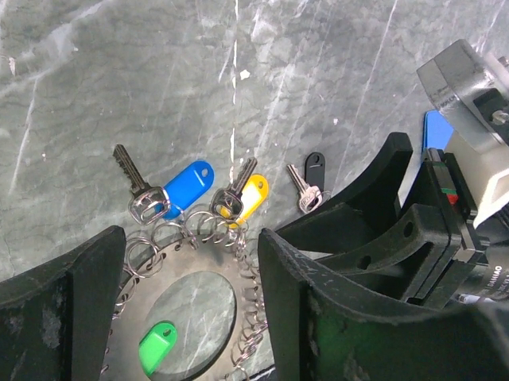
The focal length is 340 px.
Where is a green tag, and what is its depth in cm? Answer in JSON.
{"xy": [159, 340], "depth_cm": 23.7}
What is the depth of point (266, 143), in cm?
26.3
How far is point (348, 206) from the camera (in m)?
0.230
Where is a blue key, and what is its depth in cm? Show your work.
Pixel: (187, 186)
Endpoints: (174, 177), (195, 200)
Apparent size = √((195 - 174)² + (200 - 177)²) = 31 px
Physical size ≈ 2.1 cm
Distance from the camera = focal length · physical size / apparent size = 340 · 2.1 / 31 = 23.0 cm
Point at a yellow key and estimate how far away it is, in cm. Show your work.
Pixel: (255, 190)
Endpoints: (233, 227), (264, 177)
Apparent size = √((264 - 233)² + (227 - 177)²) = 59 px
Physical size ≈ 4.6 cm
Distance from the camera = focal length · physical size / apparent size = 340 · 4.6 / 59 = 26.5 cm
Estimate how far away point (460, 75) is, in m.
0.144
